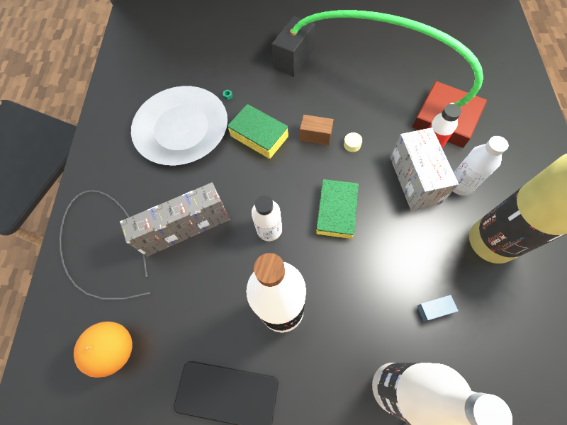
- Which is the more faraway one, the plate at pixel x=178, y=125 or the surface at x=246, y=273?
- the plate at pixel x=178, y=125
- From where this photo was taken, how far away is the bottle at pixel x=276, y=293?
- 38.0 cm
- Distance from camera to the box at pixel x=174, y=220: does it exceed 80 cm?
- no
